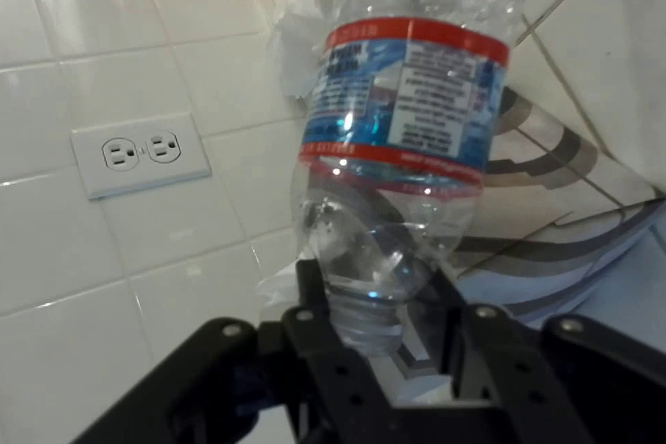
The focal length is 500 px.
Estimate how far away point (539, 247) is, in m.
0.19
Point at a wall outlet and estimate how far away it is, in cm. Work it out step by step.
Location: (135, 156)
Edges: (78, 165), (200, 141)
Span in the image = √((200 − 78)² + (165 − 141)²) = 124 px
Real span ≈ 10.9 cm
Depth = focal length × real span ÷ span in the image = 500 × 10.9 ÷ 124 = 44.0 cm
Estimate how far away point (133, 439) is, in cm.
8.5
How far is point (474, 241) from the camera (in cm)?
19.1
